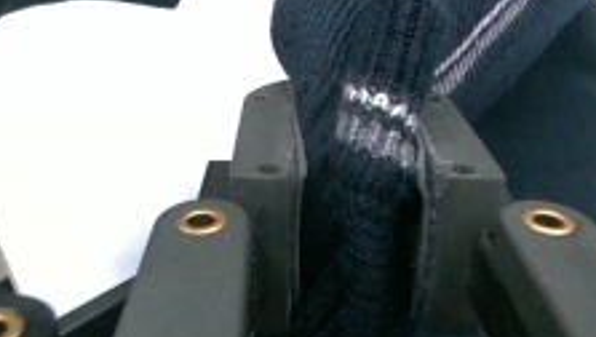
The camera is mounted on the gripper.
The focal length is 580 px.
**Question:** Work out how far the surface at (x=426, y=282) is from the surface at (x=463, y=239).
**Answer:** 0.9cm

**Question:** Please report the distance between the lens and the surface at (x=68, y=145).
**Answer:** 27.8cm

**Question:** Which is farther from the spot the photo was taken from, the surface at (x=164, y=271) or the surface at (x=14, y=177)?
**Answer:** The surface at (x=14, y=177)

